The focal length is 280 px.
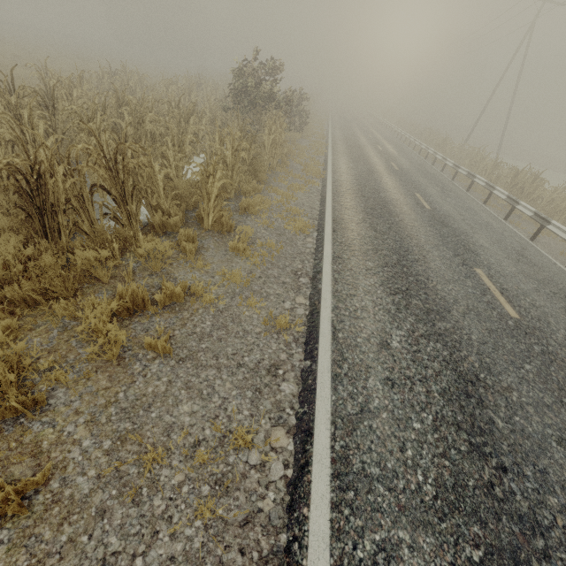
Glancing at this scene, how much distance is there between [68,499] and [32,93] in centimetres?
820

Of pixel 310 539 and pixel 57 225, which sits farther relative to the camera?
pixel 57 225

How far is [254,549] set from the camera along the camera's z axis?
221 cm

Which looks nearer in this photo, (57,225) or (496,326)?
(57,225)

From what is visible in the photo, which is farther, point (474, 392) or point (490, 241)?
point (490, 241)

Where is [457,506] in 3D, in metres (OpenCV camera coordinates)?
(1.59, 2.03, 2.57)

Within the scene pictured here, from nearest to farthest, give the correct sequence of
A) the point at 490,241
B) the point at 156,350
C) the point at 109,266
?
1. the point at 156,350
2. the point at 109,266
3. the point at 490,241

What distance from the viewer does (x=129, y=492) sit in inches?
88.4

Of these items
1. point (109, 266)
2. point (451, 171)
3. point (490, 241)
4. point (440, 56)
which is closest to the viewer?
point (109, 266)

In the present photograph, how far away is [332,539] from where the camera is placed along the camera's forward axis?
2246 mm

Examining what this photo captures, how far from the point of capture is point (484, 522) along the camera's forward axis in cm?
250

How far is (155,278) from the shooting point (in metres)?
4.55

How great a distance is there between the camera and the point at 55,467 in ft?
7.81

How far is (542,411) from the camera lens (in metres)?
3.62

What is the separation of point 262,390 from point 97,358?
73.4 inches

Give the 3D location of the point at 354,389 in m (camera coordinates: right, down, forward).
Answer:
(0.86, 1.28, 3.41)

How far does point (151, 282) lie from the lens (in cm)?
445

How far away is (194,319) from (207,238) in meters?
2.38

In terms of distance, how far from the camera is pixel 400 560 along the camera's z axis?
221 centimetres

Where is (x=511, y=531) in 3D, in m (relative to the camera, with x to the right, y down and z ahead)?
(2.00, 2.18, 2.48)

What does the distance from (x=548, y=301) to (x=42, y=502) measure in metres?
8.77
